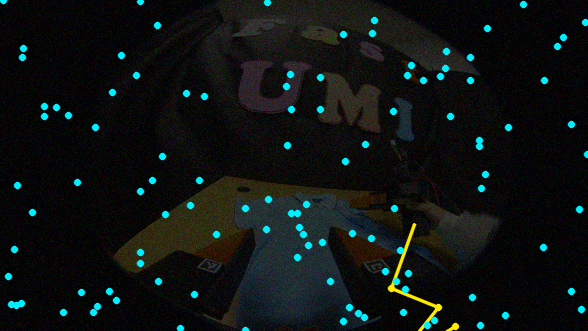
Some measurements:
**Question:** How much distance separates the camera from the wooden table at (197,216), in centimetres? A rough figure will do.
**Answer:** 29 cm.

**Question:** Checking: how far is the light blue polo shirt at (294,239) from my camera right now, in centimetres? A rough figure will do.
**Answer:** 28 cm.

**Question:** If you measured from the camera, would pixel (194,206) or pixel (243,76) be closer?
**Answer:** Pixel (194,206).

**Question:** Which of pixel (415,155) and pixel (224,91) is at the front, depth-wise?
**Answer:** Pixel (224,91).

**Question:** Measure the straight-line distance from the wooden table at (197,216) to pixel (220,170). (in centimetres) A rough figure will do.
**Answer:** 36 cm.

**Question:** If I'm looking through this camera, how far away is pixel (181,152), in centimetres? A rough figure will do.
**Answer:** 53 cm.

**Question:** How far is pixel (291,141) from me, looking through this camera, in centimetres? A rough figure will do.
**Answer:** 60 cm.

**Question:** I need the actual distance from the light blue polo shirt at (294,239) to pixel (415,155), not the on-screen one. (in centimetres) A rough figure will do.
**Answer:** 80 cm.

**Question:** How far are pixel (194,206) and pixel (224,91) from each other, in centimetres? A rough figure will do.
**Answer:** 55 cm.

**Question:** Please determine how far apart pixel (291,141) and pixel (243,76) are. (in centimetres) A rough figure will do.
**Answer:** 42 cm.

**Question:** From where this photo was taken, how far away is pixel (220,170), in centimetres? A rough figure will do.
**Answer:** 61 cm.

